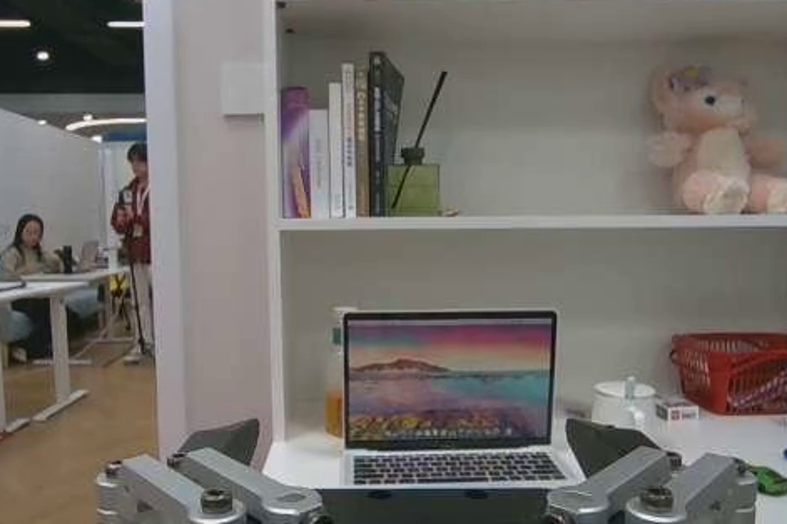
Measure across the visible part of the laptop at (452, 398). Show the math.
Actual span: about 29.7 cm
Opposite edges: (345, 398), (553, 398)
Span in the image = 553 - 345 = 208 px
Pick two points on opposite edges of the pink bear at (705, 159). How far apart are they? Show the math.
Actual span: about 17.4 cm
Opposite edges: (673, 182), (754, 126)
Span in the image = sqrt((754 - 673)^2 + (182 - 126)^2) = 98 px
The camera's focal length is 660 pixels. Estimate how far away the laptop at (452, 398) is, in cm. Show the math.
Distance from the camera = focal length * actual span / span in the image = 660 * 29.7 / 208 = 94.2 cm
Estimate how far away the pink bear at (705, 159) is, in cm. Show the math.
Distance from the camera = focal length * actual span / span in the image = 660 * 17.4 / 98 = 117.2 cm
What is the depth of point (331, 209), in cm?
103.8
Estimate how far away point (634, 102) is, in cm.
123.3
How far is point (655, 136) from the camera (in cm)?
114.2
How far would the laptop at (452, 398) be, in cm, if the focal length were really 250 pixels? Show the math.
Distance from the camera = focal length * actual span / span in the image = 250 * 29.7 / 208 = 35.7 cm
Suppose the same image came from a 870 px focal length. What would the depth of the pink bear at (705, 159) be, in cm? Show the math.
Distance from the camera = focal length * actual span / span in the image = 870 * 17.4 / 98 = 154.5 cm
